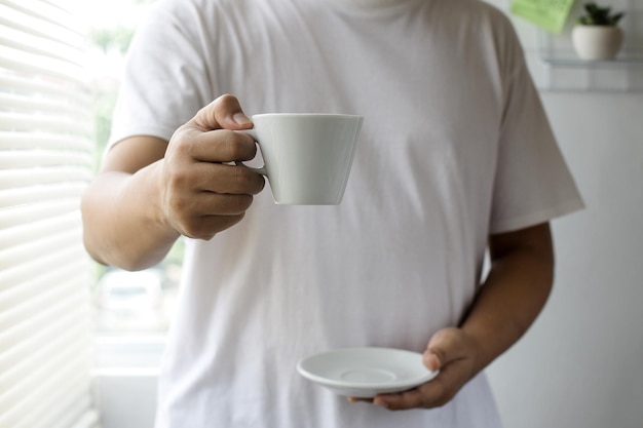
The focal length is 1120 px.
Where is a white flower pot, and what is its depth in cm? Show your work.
Pixel: (597, 41)
Opposite edges: (572, 40), (621, 43)
Size in the image = sqrt((621 - 572)^2 + (43 - 40)^2) = 49 px
Physical size ≈ 7.7 cm
Depth = focal length * physical size / size in the image = 1120 * 7.7 / 49 = 176.0 cm
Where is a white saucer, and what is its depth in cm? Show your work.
Pixel: (366, 371)
Opposite edges: (297, 370), (437, 372)
Size in the image = sqrt((437 - 297)^2 + (372 - 370)^2) = 140 px
Physical size ≈ 14.9 cm
Depth = focal length * physical size / size in the image = 1120 * 14.9 / 140 = 119.2 cm
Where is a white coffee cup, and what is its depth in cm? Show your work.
Pixel: (306, 155)
Opposite edges: (240, 131), (351, 164)
Size in the image = sqrt((351 - 240)^2 + (164 - 131)^2) = 116 px
Physical size ≈ 9.7 cm
Depth = focal length * physical size / size in the image = 1120 * 9.7 / 116 = 93.7 cm
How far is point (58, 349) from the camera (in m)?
1.603
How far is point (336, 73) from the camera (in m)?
1.267
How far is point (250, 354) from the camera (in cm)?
123.2
